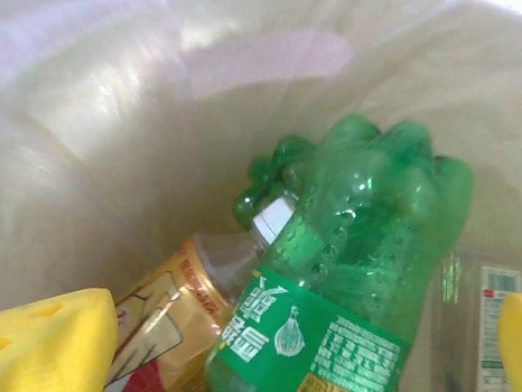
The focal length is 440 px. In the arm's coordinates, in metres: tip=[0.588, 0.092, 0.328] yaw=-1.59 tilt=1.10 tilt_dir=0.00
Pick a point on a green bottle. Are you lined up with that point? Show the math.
Green bottle: pixel (318, 336)
Where the gripper would land, going straight down: (315, 359)
Gap right in the picture ≈ 0.001 m
Gap up in the picture ≈ 0.006 m
Picture right, in the arm's axes = (cos(yaw), sin(yaw)) = (cos(-1.59), sin(-1.59)) = (-0.019, -1.000)
Picture up, in the arm's axes = (-sin(yaw), cos(yaw)) = (1.000, -0.019)
Move = gap right × picture right + gap up × picture up = 0.001 × (-0.019, -1.000) + 0.006 × (1.000, -0.019) = (0.006, -0.001) m
Target = tip + move = (0.588, 0.092) + (0.006, -0.001) = (0.594, 0.091) m
Length of the move = √(0.006² + (-0.001)²) = 0.006 m
Lined up (within 0.02 m)? 0.006 < 0.02, so yes
